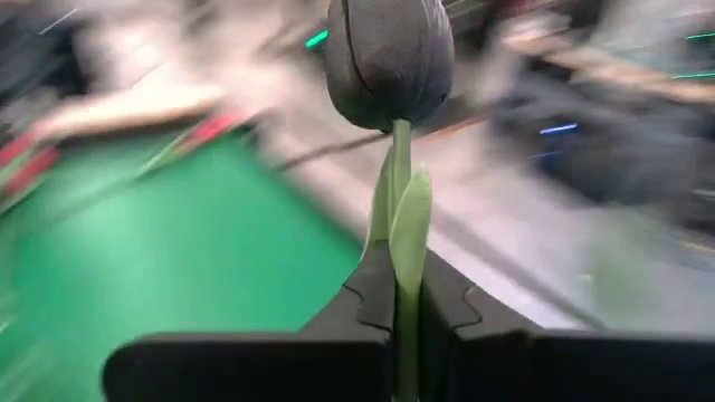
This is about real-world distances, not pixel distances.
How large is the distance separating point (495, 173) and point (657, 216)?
1203 millimetres

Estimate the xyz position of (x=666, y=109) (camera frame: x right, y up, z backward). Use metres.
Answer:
(2.018, 0.575, -2.341)

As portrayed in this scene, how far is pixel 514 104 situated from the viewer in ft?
9.308

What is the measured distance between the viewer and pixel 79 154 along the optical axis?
59.0 centimetres

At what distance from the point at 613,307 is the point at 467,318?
7.115ft

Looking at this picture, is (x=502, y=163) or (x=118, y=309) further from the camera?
(x=502, y=163)

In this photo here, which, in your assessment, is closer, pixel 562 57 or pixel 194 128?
pixel 194 128

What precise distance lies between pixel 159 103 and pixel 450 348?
844mm

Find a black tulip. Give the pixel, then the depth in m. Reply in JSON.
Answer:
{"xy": [389, 61], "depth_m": 0.106}

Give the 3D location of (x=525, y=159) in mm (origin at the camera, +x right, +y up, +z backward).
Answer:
(1340, 311, -2867)

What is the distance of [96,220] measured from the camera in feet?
1.573

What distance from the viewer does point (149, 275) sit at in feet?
1.397

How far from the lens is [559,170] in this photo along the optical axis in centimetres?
266.1

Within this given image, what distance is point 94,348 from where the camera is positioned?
0.347m

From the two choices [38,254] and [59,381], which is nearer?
[59,381]

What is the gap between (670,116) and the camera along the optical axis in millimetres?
2346

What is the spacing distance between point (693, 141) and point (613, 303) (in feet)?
4.726

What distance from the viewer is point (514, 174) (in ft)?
8.780
